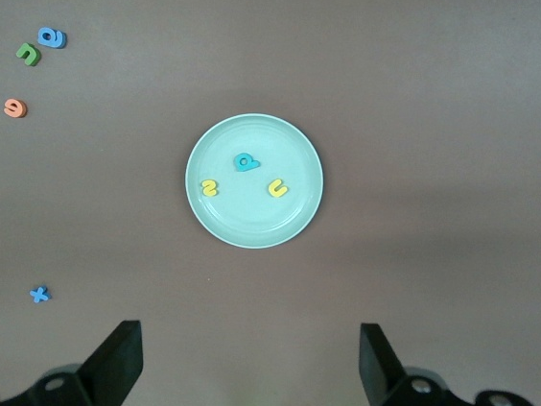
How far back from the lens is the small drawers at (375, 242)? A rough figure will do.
not in this picture
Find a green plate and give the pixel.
(253, 225)
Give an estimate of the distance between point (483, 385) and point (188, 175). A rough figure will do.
0.62 m
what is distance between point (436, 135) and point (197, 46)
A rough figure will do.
0.37 m
